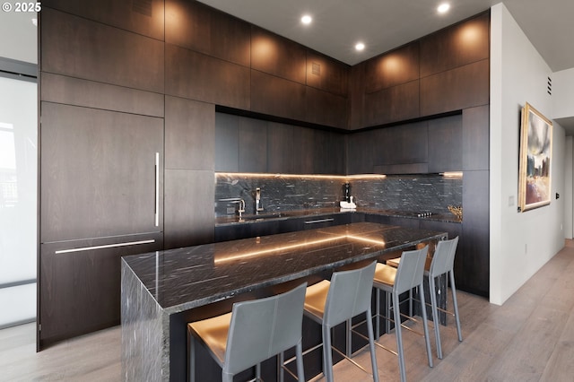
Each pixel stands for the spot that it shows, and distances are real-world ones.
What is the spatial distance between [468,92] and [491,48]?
1.62ft

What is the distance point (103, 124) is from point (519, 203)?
4.76 m

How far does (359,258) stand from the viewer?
1.80 metres

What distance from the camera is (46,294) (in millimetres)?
2432

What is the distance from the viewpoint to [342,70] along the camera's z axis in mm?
4852

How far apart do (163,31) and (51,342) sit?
10.1ft

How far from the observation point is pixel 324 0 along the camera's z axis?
3.19 m

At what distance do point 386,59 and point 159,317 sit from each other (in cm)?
465

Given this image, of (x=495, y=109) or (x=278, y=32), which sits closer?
(x=495, y=109)

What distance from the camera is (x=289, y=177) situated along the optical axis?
4.85m

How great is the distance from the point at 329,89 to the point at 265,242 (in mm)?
3279

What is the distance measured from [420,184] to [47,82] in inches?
187

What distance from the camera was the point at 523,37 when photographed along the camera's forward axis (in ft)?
12.4

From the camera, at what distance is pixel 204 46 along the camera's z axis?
10.7 ft

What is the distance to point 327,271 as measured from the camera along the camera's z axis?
2.07 meters

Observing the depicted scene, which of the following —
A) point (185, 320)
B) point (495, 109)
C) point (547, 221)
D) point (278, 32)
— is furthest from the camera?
point (547, 221)

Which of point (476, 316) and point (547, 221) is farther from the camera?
point (547, 221)

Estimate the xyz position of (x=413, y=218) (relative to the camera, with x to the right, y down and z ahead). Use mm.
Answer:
(1725, 372, 3930)

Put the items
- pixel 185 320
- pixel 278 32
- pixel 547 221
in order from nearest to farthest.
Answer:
pixel 185 320 → pixel 278 32 → pixel 547 221

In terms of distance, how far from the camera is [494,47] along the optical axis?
128 inches

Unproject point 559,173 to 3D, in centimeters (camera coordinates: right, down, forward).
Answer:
(526, -34, 559)

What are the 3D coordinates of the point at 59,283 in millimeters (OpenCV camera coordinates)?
(-1950, 796, 2480)

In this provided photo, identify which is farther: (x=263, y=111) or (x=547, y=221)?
(x=547, y=221)
